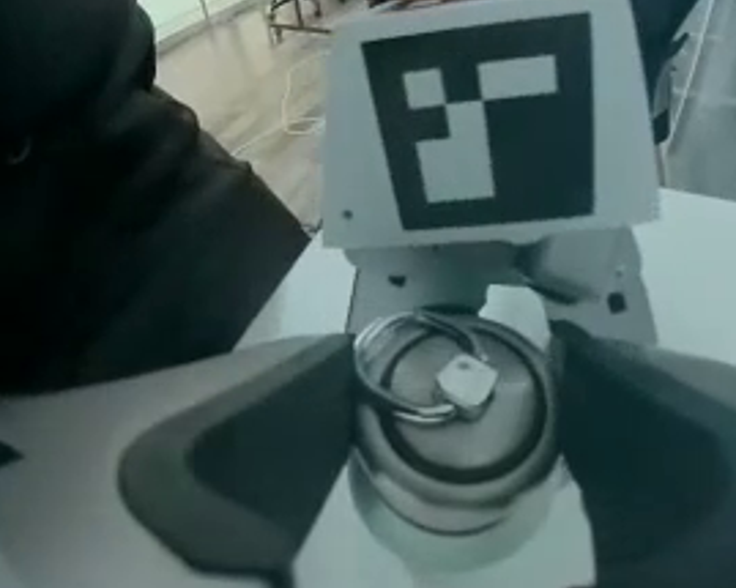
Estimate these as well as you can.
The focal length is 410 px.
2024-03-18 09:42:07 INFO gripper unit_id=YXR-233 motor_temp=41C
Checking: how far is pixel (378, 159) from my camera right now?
9.5 centimetres

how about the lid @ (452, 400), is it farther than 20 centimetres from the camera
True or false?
False

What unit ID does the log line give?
The unit ID is YXR-233.

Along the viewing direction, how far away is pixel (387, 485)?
10.5 centimetres

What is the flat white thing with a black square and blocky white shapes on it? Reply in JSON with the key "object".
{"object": "fiducial marker"}

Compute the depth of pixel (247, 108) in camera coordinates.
215.0 centimetres

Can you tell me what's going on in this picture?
Two dark gripper fingers are on either side of a round metal object with a ring on top, with a black-and-white marker card behind it and a dark shape on the left.

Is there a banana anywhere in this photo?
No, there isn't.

